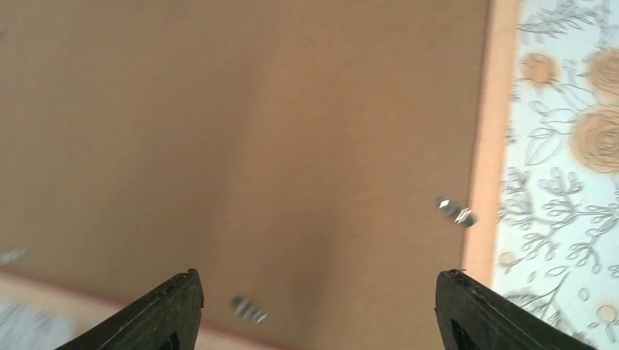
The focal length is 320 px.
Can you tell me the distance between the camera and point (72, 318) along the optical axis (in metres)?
0.222

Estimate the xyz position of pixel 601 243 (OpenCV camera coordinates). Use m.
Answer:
(0.163, 0.038, 0.175)

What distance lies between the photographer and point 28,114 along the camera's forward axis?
0.877 feet

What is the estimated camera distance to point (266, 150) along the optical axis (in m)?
0.210

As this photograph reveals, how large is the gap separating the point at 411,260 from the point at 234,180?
12.2cm

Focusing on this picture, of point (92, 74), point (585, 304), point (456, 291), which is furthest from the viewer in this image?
point (92, 74)

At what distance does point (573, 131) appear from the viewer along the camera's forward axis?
0.603ft

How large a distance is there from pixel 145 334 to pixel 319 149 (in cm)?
14.9

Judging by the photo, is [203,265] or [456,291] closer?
[456,291]

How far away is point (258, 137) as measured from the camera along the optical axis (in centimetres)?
21.3

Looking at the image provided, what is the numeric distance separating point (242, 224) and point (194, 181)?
0.048 m

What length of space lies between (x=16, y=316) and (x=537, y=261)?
14.56 inches

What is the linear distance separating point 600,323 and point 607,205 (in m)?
0.064

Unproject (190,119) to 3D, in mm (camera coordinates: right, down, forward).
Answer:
(-86, -41, 231)

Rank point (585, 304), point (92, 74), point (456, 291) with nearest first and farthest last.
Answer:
1. point (456, 291)
2. point (585, 304)
3. point (92, 74)

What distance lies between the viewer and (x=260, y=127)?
0.214 m

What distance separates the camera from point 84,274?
0.232m

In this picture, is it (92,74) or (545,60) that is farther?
(92,74)

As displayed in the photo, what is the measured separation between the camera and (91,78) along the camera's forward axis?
0.848 feet

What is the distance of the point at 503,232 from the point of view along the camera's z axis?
18.5 centimetres

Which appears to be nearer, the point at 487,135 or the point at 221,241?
the point at 487,135

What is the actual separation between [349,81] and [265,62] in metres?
0.062

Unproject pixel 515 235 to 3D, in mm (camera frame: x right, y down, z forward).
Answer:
(121, 36, 184)
